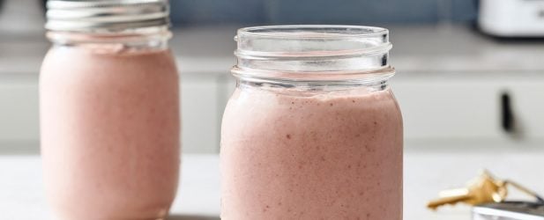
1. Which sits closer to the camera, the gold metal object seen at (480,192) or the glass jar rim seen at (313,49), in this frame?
The glass jar rim
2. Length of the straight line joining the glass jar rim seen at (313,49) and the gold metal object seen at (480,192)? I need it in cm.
~19.1 cm
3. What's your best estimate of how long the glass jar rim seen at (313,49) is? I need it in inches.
~2.8 in
